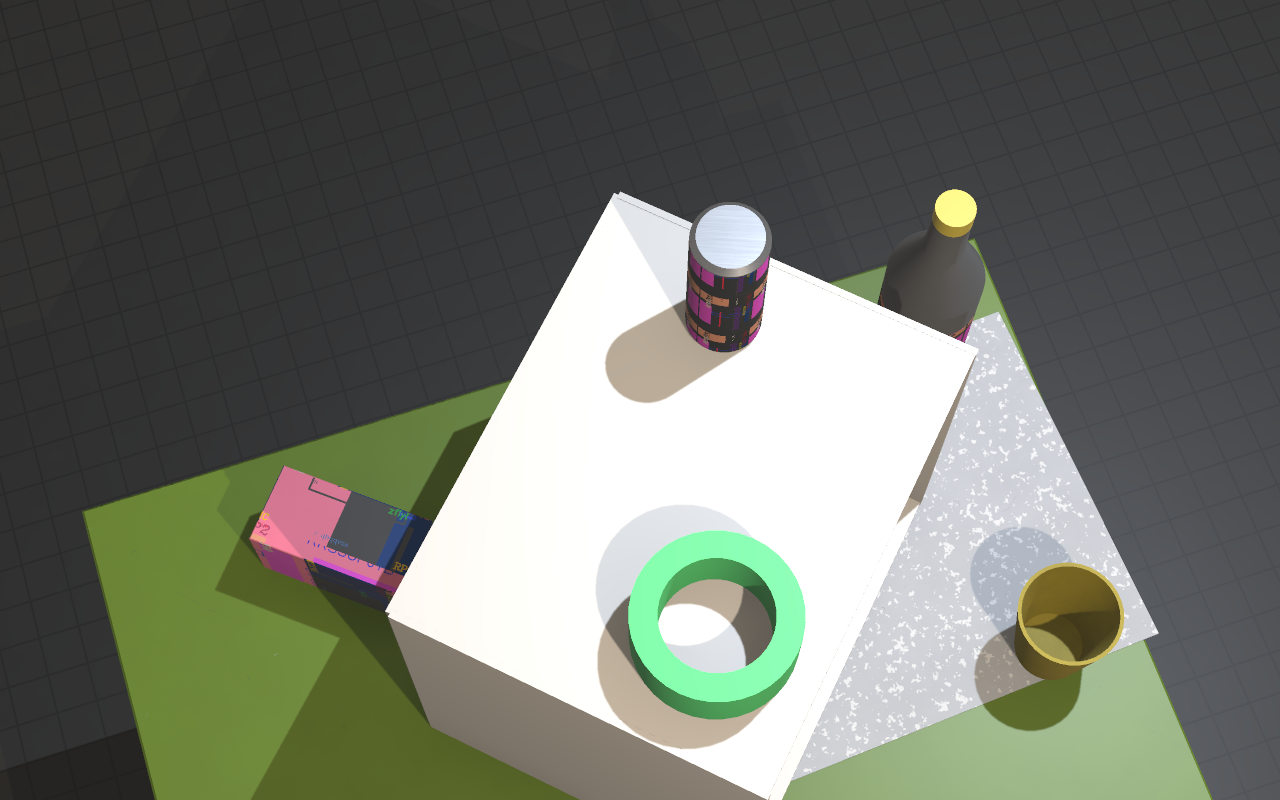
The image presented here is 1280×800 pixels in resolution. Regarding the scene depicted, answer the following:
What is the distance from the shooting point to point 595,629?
57.52 inches

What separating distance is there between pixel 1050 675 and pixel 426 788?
50.0 centimetres

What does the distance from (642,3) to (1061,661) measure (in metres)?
1.265

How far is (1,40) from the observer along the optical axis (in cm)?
268.8

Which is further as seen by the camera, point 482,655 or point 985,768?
point 985,768

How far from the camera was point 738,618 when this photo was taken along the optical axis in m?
1.464

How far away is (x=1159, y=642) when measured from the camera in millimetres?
2419

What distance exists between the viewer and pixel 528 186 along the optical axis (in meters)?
2.618

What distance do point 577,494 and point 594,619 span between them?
88 millimetres

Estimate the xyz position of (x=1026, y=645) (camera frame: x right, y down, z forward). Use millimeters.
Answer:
(297, 189, 1711)

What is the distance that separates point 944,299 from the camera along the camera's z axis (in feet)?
5.500

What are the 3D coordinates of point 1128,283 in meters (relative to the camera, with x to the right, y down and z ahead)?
(0.565, -0.135, 2.573)

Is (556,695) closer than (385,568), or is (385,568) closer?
(556,695)

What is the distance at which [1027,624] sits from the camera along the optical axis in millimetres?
1793

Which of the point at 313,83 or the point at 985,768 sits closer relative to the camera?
the point at 985,768

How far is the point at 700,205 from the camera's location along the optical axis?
2.609m

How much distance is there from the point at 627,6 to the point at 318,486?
1.120 m
